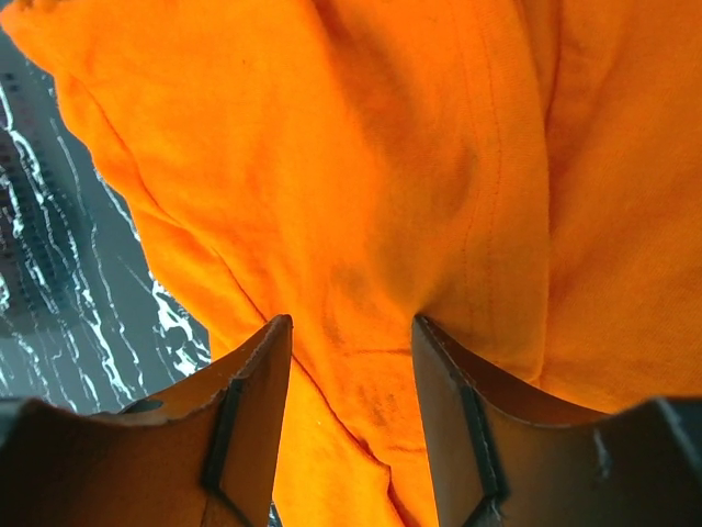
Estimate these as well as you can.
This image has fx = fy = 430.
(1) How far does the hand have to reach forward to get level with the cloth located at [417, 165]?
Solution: 20 millimeters along the approach axis.
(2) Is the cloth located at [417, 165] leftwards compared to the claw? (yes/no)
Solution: No
